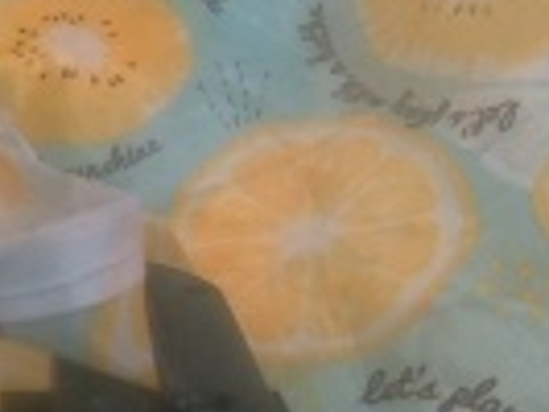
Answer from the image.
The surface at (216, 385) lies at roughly 85 millimeters from the camera.
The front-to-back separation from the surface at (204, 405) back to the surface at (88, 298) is 22 millimeters.
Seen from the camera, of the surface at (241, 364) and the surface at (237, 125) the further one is the surface at (237, 125).
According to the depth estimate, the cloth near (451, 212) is 161 millimeters from the camera.
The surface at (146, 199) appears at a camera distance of 167 millimeters.
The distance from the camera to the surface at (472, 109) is 175 millimeters.
